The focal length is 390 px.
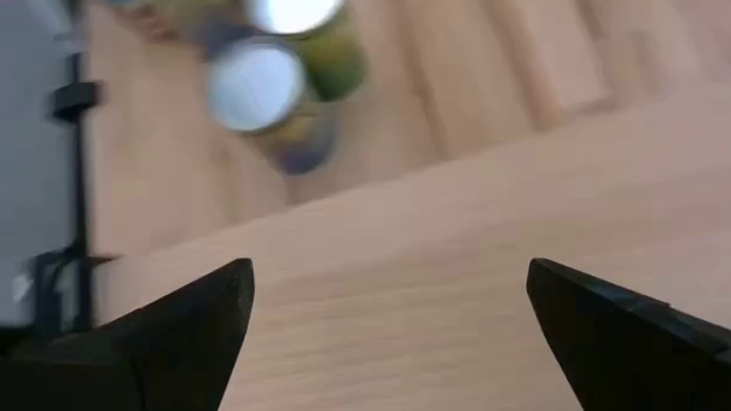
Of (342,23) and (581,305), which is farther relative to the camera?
(342,23)

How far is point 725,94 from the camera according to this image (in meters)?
0.162

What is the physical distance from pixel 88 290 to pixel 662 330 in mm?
218

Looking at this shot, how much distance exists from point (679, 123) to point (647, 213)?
0.134 ft

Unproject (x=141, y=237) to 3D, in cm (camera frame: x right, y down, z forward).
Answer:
(-20.3, 2.9, 35.1)

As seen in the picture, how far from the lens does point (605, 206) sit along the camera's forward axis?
160 mm

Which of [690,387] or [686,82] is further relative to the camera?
[686,82]

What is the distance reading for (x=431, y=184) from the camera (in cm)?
17.3

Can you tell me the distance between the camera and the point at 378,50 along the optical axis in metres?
0.353

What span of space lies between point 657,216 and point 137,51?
0.458 metres

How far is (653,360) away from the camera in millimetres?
68

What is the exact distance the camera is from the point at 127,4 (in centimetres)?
34.7

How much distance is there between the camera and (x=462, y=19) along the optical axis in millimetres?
346

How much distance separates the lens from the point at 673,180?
0.158m

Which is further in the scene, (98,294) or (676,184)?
(98,294)

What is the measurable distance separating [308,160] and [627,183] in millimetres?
220

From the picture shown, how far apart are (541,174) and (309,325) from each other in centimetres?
11.8

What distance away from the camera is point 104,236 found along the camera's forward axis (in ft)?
1.174

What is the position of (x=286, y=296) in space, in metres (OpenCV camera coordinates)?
(-0.035, 0.040, 0.171)

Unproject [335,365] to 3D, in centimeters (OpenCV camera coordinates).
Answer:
(-1.3, 6.6, 16.2)

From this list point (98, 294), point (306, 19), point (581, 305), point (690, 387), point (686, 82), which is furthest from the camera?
point (686, 82)

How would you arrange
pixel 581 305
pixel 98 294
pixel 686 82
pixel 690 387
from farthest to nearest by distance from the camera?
pixel 686 82, pixel 98 294, pixel 581 305, pixel 690 387

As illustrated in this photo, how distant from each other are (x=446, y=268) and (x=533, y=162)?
0.193 ft
